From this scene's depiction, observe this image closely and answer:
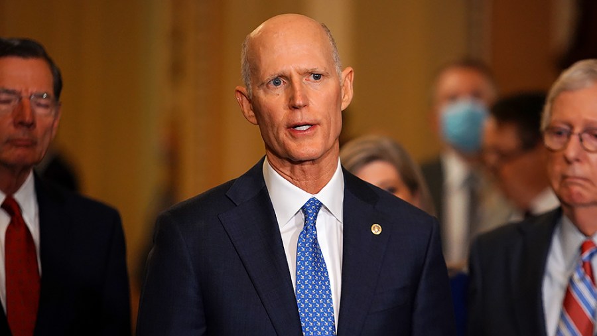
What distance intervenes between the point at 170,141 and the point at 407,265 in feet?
36.2

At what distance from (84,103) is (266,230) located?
11.6 m

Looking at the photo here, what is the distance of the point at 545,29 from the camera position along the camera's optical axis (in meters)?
15.0

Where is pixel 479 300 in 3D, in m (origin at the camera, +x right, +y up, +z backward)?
(0.60, -0.44, -6.27)

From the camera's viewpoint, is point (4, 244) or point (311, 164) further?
point (4, 244)

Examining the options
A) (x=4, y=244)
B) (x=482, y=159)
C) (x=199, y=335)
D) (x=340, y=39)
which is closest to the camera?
(x=199, y=335)

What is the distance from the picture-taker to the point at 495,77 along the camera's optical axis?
15.1 meters

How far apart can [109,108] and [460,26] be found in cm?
319

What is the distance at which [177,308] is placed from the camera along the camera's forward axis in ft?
14.9

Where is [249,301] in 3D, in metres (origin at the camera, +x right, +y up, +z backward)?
(-0.12, -0.32, -4.61)

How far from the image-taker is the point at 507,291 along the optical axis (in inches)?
243

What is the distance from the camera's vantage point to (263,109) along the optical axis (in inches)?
187

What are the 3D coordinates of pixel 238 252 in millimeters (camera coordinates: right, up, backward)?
(-149, -210, -4695)

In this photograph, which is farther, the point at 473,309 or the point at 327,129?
the point at 473,309

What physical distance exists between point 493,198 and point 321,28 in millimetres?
5818

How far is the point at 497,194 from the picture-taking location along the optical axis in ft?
33.7

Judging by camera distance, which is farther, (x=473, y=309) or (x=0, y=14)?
(x=0, y=14)

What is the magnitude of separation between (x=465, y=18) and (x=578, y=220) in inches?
365

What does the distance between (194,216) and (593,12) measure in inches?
376

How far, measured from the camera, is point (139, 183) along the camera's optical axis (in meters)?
16.3

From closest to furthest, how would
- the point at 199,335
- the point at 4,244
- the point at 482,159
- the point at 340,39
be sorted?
the point at 199,335 → the point at 4,244 → the point at 482,159 → the point at 340,39

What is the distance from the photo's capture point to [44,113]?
580cm

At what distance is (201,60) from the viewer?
1517 centimetres
